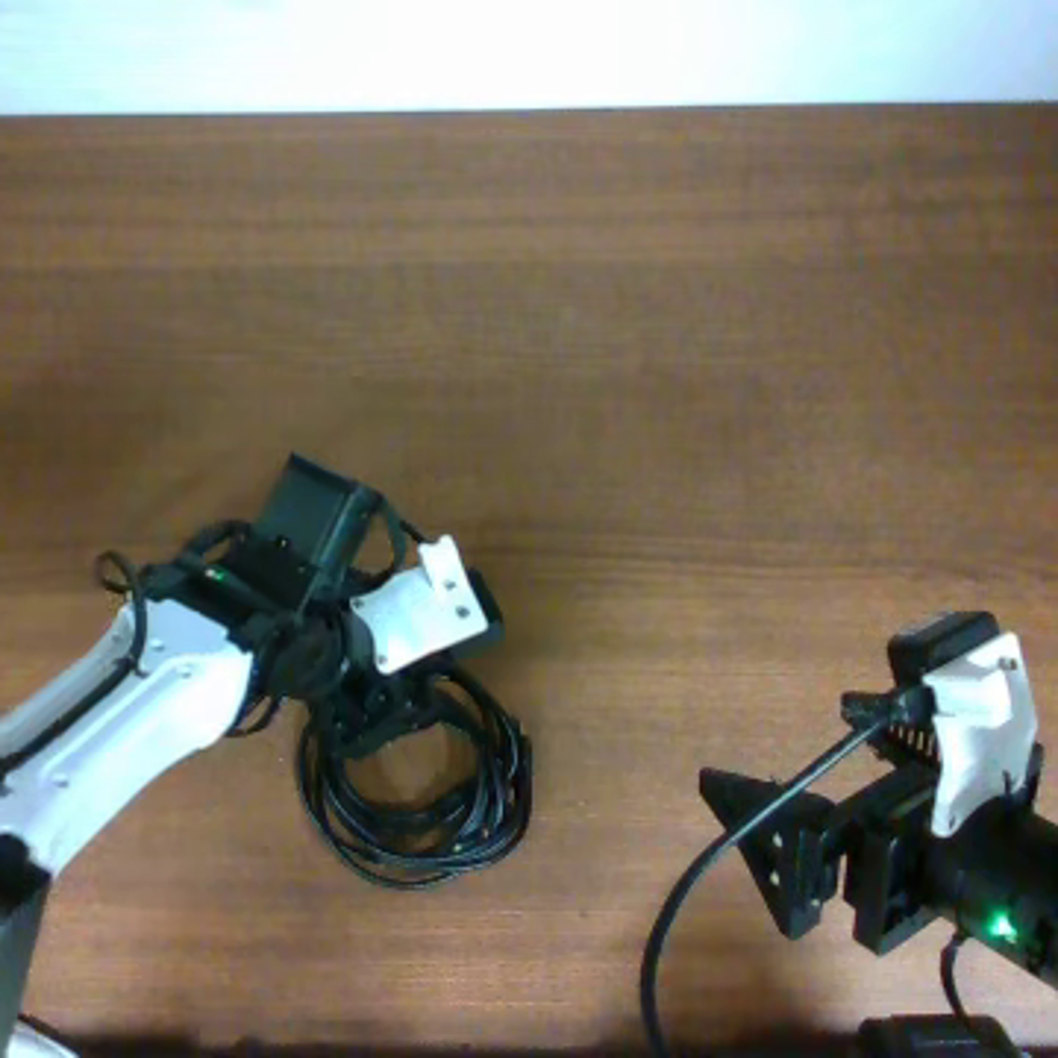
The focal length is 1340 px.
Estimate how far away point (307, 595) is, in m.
0.68
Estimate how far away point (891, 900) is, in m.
0.55
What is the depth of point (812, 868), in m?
0.54
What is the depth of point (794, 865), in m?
0.55
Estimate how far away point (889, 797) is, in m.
0.55
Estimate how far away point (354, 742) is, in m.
0.77
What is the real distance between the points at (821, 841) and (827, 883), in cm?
2.6
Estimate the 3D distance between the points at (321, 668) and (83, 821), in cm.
24.0
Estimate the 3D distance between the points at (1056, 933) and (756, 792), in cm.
12.4
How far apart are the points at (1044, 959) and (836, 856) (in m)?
0.08
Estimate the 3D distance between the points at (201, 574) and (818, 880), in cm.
30.4
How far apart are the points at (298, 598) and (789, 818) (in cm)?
26.1
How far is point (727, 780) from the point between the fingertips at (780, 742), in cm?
5.7
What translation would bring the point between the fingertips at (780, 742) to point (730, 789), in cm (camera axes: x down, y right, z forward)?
1.4, -3.5, -4.4
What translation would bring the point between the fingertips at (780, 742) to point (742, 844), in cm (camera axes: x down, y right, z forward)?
3.9, -2.9, -4.2
